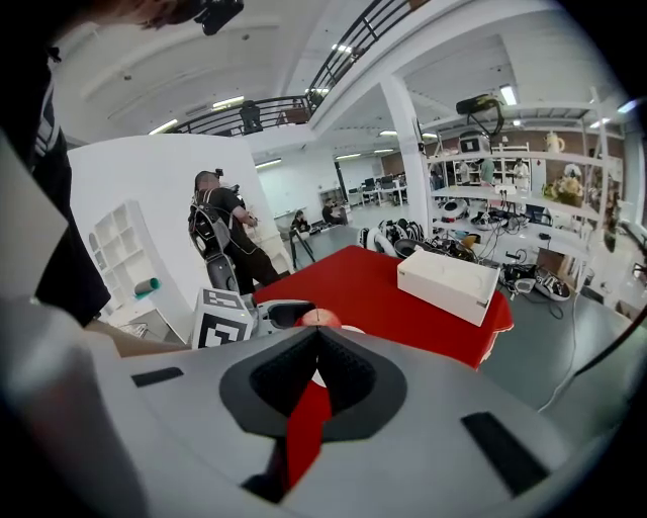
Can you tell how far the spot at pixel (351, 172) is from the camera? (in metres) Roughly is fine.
5.57 metres
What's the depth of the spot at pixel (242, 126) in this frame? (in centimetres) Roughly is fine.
282 centimetres
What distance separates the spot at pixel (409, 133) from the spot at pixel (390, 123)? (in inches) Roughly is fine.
130 inches
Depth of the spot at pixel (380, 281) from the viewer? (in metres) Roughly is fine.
0.50 metres
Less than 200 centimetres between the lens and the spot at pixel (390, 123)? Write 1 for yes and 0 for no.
0
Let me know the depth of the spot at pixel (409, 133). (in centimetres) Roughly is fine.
142 centimetres
